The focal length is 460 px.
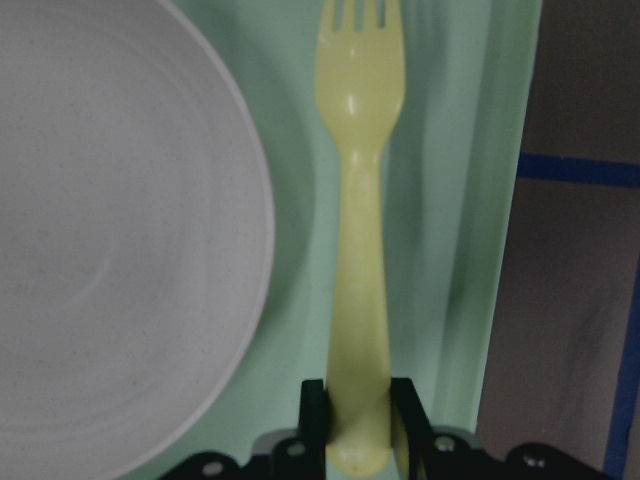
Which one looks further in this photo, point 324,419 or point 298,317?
point 298,317

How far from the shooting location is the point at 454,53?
0.18 metres

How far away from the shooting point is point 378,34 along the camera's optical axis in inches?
5.88

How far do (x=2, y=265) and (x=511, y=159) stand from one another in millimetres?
207

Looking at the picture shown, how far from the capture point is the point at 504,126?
185mm

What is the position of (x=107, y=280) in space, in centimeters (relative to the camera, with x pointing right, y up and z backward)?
(-8.6, -1.6, -18.6)

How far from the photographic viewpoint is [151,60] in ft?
0.57

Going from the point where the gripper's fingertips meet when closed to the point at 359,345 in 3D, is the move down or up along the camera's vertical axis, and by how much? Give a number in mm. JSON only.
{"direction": "up", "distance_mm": 24}

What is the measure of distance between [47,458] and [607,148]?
0.26 metres

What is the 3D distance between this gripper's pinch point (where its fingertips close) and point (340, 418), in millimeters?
12

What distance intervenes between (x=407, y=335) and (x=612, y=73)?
137 mm

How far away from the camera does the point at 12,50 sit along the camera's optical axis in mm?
175

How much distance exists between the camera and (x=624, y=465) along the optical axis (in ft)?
0.68

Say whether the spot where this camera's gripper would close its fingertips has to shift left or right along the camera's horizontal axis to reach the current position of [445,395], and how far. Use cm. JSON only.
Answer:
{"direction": "right", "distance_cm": 4.0}

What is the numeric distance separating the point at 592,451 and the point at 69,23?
0.912 ft

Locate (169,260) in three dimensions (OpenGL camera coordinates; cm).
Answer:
(-6.1, -0.8, -18.6)

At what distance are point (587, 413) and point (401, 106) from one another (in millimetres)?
159

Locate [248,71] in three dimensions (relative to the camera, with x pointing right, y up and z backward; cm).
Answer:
(-2.8, 6.7, -18.1)

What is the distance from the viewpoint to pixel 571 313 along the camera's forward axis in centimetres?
19.8

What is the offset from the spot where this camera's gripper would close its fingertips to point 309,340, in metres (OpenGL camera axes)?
(-0.017, 0.017, -0.032)

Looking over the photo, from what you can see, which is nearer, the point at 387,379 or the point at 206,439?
the point at 387,379

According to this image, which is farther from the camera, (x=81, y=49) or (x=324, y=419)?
(x=81, y=49)

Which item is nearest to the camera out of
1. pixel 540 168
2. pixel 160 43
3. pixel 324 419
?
pixel 324 419

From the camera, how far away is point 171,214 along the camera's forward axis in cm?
18.4

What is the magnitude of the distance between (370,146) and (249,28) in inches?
2.93

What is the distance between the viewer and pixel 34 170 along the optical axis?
0.18m

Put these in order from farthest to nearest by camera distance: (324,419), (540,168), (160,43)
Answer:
(540,168)
(160,43)
(324,419)
